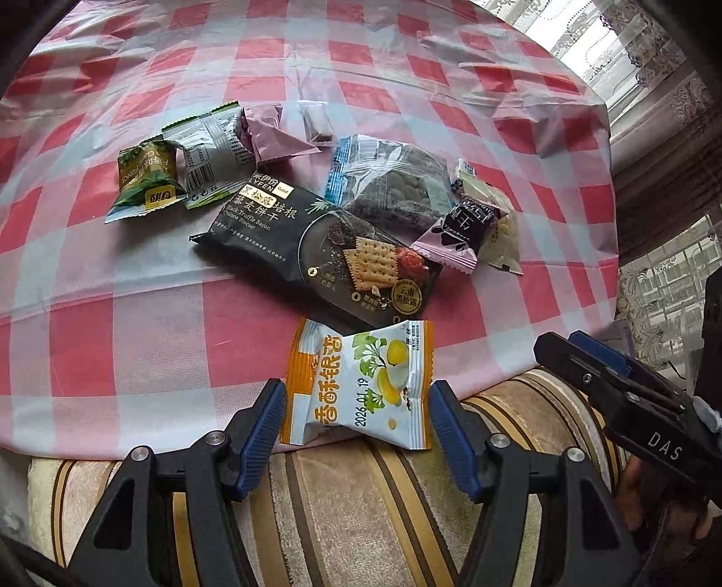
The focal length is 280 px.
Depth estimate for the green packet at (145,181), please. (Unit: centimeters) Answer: Close to 11.2 cm.
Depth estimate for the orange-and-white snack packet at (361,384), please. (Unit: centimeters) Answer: Close to 11.3 cm.
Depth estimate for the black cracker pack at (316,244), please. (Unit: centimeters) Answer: Close to 13.7 cm.
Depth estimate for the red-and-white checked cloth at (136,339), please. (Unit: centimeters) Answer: Close to 11.0 cm.
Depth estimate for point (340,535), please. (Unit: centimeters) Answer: Close to 7.6 cm.
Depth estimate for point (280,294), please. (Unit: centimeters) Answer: Close to 14.1 cm.
